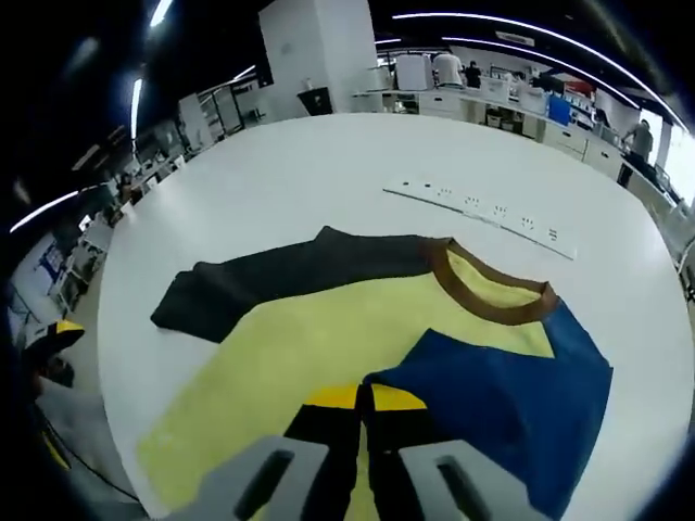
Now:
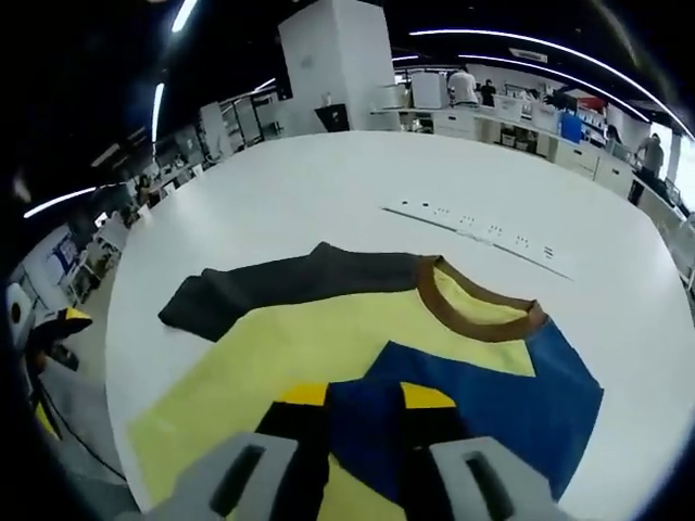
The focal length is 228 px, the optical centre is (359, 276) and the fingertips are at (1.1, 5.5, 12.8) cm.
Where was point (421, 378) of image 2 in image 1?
[456, 365]
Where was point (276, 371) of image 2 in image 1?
[294, 370]
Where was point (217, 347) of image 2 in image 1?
[223, 349]
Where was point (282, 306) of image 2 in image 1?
[290, 299]
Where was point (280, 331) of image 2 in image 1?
[291, 326]
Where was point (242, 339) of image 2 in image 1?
[250, 337]
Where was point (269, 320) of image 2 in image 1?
[277, 315]
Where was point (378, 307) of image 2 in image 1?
[394, 294]
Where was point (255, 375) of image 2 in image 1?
[270, 376]
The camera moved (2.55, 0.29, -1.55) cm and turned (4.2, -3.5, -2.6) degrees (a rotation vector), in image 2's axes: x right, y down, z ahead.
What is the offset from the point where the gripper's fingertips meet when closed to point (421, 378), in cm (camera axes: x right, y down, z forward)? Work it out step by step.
In image 1: (456, 365)
Lens distortion: too large to triangulate
Depth ≈ 15.6 cm
Right of the camera ≈ 4.7 cm
Down from the camera ≈ 7.7 cm
Offset = (right, down, depth) − fingertips = (4.7, 7.7, 15.6) − (1.1, 5.5, 12.8) = (3.6, 2.2, 2.8) cm
Between the fingers? no
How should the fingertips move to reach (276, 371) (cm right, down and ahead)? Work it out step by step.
In image 1: (294, 370)
Lens distortion: too large to triangulate
Depth ≈ 17.6 cm
Right of the camera ≈ -7.2 cm
Down from the camera ≈ 8.3 cm
Offset = (right, down, depth) − fingertips = (-7.2, 8.3, 17.6) − (1.1, 5.5, 12.8) = (-8.3, 2.8, 4.8) cm
Between the fingers? no
